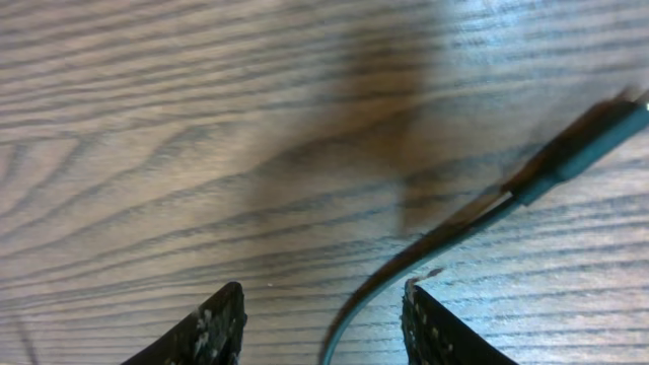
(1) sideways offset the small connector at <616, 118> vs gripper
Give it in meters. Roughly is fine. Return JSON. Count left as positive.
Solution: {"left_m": -0.08}
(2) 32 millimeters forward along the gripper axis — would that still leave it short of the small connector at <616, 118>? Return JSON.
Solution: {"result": false}
